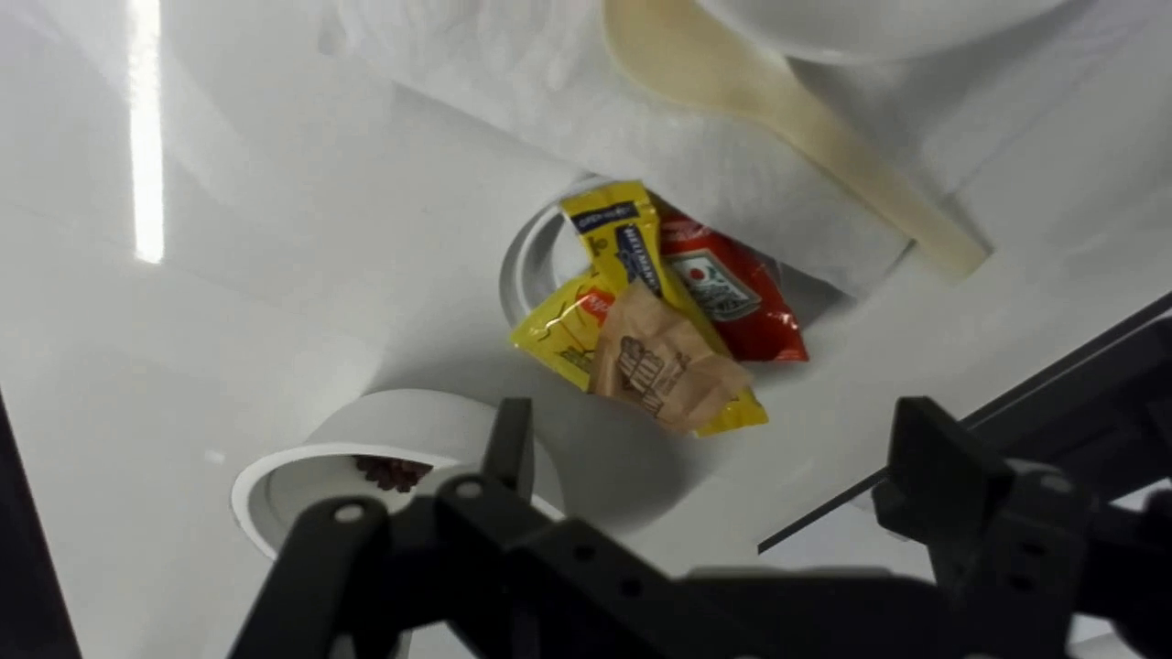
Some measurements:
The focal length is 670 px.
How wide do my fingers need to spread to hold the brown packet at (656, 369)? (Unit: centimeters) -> Something like 4.8 cm.
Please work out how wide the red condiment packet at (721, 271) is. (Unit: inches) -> My estimate is 1.0 in.
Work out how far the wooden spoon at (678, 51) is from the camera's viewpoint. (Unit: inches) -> 6.6 in from the camera.
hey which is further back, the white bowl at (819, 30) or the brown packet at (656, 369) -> The brown packet.
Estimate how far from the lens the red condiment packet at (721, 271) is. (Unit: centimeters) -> Close to 20.7 cm.
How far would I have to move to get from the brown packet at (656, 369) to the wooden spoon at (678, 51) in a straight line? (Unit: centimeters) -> Just about 9.7 cm.
